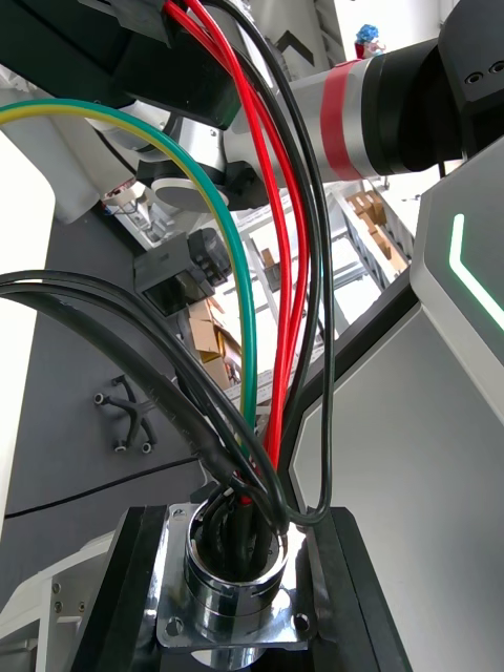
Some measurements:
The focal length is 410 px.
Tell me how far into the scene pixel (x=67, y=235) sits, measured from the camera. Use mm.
2019 mm

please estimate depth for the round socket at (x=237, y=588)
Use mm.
80 mm

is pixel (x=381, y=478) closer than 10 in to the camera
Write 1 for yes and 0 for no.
1

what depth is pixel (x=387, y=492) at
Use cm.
15.7 cm

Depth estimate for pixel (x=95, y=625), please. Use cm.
7.3 cm

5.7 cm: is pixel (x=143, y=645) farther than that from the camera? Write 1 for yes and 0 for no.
1

